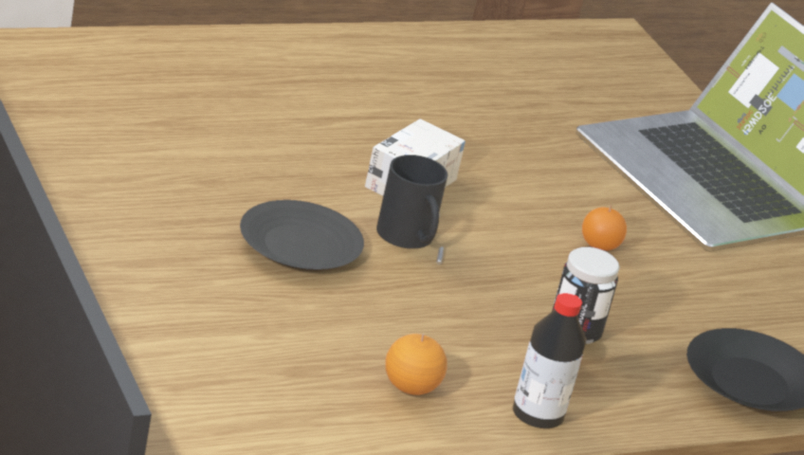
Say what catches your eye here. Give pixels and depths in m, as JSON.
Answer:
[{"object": "bottle", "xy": [551, 366], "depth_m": 2.771}, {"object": "mug", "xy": [411, 201], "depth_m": 3.072}]

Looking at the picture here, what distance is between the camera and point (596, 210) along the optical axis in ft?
10.453

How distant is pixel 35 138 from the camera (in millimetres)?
3168

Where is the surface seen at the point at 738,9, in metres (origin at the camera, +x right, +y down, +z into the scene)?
(0.864, -0.559, 5.946)

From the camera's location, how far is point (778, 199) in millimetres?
3397

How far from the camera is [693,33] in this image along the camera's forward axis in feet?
18.944

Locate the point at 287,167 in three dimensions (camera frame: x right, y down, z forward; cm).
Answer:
(-16.0, -8.4, 323.2)

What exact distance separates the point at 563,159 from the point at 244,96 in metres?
0.478

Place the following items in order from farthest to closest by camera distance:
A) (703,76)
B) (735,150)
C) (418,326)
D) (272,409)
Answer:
(703,76) > (735,150) > (418,326) > (272,409)

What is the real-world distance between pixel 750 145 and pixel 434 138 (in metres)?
0.542

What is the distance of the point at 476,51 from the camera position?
11.961 feet

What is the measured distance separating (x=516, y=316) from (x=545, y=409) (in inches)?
9.54

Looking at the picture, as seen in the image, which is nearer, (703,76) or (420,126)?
(420,126)

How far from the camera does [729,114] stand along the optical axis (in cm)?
353.8

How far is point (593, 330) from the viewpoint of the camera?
2979mm

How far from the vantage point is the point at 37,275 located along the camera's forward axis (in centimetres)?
278.8

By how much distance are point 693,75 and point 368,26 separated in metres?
2.069

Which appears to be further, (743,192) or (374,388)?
(743,192)
